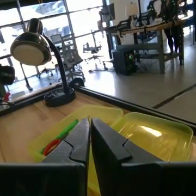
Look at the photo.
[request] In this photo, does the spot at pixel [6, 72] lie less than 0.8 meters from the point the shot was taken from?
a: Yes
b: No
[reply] a
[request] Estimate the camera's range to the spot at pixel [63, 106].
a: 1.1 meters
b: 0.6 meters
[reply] b
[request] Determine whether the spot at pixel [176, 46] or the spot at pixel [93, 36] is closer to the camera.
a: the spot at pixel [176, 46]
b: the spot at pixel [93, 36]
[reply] a
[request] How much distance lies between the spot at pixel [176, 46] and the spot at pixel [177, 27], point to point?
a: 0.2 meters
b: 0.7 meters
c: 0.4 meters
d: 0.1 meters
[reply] c
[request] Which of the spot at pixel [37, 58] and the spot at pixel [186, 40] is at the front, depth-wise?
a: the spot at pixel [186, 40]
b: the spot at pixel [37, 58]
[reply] b
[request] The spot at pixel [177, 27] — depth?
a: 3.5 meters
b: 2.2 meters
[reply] a
